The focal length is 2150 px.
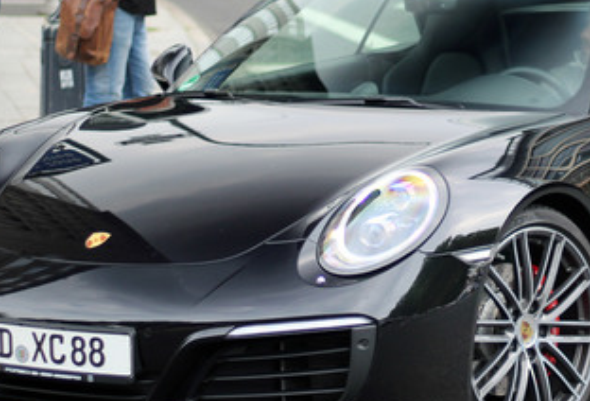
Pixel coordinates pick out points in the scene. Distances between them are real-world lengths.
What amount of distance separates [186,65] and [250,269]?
1889 millimetres

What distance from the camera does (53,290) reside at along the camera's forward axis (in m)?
5.03

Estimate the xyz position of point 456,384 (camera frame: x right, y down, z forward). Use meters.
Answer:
(0.38, 0.43, 5.02)

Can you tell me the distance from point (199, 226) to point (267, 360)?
40cm

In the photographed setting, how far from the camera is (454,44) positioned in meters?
6.12

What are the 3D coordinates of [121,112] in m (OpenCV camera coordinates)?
(-0.49, -0.25, 6.07)

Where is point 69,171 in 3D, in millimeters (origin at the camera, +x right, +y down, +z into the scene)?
(-578, -75, 5538)

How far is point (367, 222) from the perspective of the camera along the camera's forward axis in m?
5.05

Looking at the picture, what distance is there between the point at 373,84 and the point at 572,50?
1.87ft

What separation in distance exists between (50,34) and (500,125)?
4.69 metres

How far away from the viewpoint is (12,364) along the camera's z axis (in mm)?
5055

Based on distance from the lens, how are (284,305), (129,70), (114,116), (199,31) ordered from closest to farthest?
1. (284,305)
2. (114,116)
3. (129,70)
4. (199,31)

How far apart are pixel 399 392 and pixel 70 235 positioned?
0.89 metres

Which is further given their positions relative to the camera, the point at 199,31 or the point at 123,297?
the point at 199,31

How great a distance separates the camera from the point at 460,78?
603 cm

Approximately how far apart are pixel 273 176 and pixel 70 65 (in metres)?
4.90

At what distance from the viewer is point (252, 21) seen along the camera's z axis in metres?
6.62

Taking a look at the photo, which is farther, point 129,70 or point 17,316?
point 129,70

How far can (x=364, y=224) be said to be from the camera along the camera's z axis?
5.04 meters

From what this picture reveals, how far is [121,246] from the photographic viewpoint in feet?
16.7

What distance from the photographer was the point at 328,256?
497 centimetres

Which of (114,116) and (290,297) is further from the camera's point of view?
(114,116)

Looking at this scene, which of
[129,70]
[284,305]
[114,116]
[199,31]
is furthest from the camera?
[199,31]
